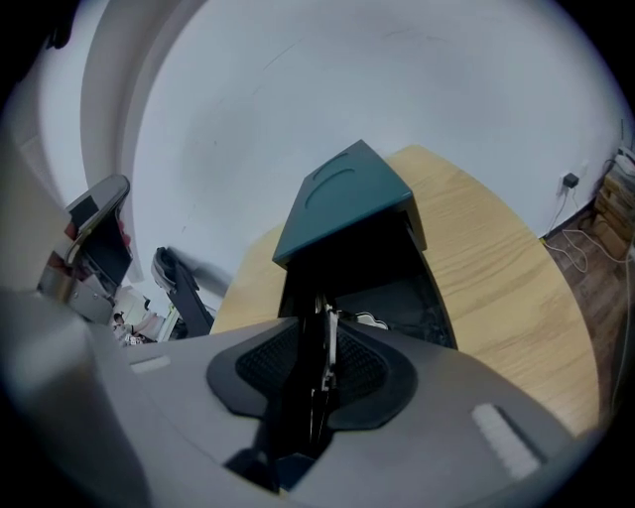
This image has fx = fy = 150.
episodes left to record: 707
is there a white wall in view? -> Yes, a white wall fills much of the background.
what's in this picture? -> A wrist or gripper camera view of a light wooden table against a white wall, with a dark box with a teal lid on it and some clutter off to the sides.
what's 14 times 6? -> 14 times 6 is 84.
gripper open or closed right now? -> The gripper looks open, with a gap between its two dark fingers.
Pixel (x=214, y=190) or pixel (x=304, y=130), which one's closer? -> pixel (x=304, y=130)
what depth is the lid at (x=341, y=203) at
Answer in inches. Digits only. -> 5.5
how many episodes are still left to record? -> 707 episodes
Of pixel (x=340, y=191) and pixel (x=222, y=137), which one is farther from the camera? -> pixel (x=222, y=137)
